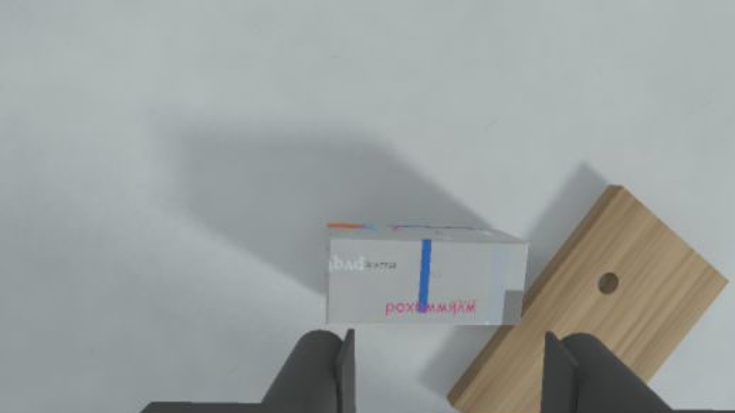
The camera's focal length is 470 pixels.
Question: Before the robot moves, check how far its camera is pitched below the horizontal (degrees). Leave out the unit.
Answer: 82

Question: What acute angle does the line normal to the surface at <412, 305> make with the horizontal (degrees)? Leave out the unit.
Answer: 90

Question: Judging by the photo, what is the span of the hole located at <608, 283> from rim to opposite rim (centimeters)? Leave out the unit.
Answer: 1.0

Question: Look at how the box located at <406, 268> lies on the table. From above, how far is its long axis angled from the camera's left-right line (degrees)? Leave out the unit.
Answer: 3

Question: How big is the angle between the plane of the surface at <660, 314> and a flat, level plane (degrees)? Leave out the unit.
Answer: 0

